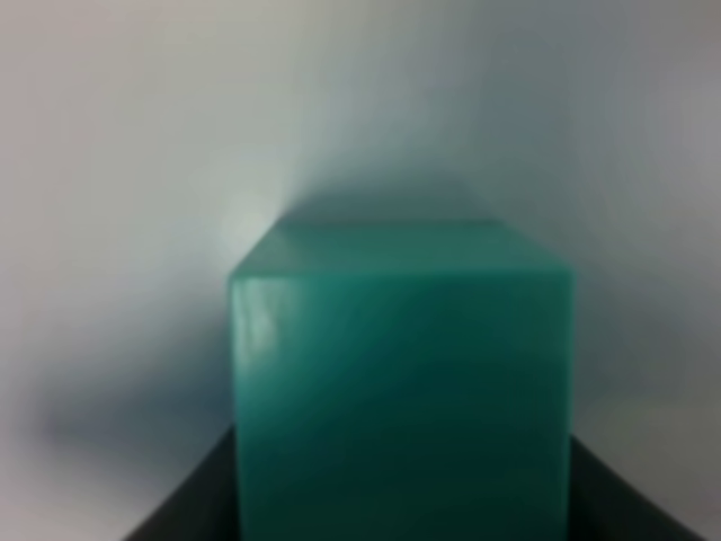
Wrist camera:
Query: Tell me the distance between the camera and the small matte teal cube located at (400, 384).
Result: About 85 millimetres
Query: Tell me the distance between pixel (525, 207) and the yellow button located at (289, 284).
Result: This photo doesn't show any yellow button.
